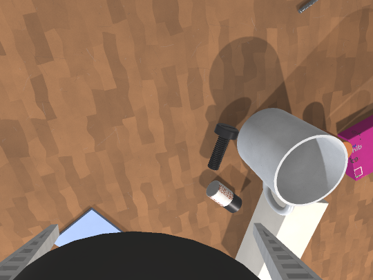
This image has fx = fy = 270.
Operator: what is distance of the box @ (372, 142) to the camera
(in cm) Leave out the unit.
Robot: 40.6
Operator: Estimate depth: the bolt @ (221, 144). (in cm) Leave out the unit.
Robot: 34.6
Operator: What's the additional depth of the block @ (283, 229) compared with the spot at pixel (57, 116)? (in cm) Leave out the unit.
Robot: 7.2
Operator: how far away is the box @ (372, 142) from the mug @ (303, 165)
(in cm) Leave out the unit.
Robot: 12.8
